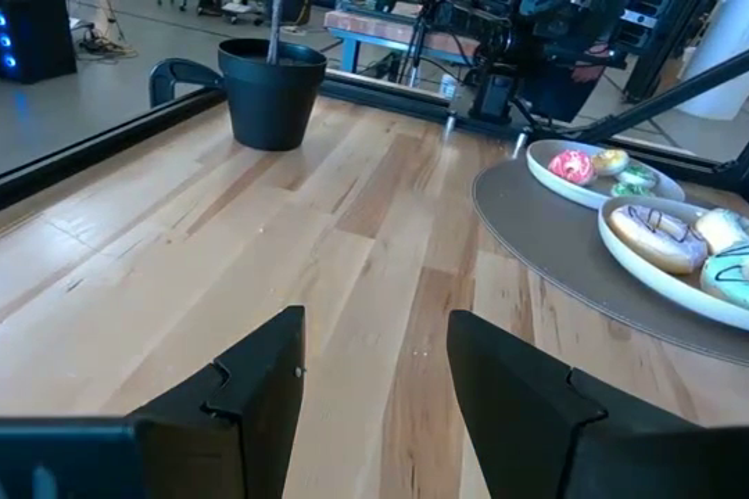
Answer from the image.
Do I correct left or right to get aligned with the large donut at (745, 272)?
right
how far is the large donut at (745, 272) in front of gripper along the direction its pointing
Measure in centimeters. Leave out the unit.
23.5
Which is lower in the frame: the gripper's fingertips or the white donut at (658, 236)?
the gripper's fingertips
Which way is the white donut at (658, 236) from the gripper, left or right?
right
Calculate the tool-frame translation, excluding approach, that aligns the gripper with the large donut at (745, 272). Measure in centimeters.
right by 31.0 / down by 8.0
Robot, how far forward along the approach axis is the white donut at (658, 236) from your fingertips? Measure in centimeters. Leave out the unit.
28.6
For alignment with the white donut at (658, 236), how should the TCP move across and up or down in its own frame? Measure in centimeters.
right by 26.9 / down by 6.6
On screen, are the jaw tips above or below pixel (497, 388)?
above
